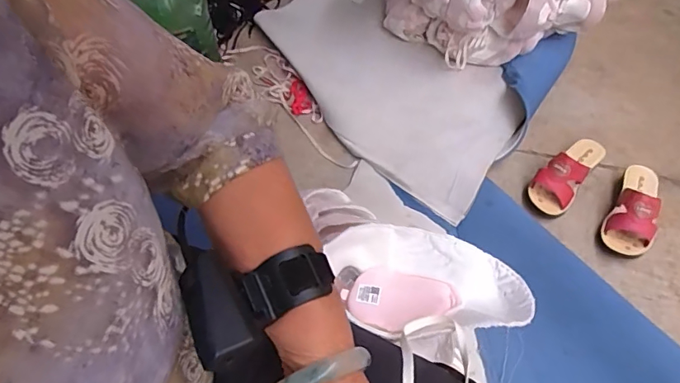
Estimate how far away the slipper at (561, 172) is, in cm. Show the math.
Edges: (591, 139), (540, 211)
Actual size across the line of sight ≈ 18.2 cm
Apparent size = √((591 − 540)² + (211 − 139)²) = 88 px
Focal length ≈ 480 px
Distance = focal length × actual size / apparent size = 480 × 18.2 / 88 = 99.3 cm
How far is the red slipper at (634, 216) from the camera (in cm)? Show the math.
Edges: (654, 172), (618, 254)
Actual size across the line of sight ≈ 17.5 cm
Apparent size = √((654 − 618)² + (254 − 172)²) = 90 px
Distance = focal length × actual size / apparent size = 480 × 17.5 / 90 = 93.3 cm
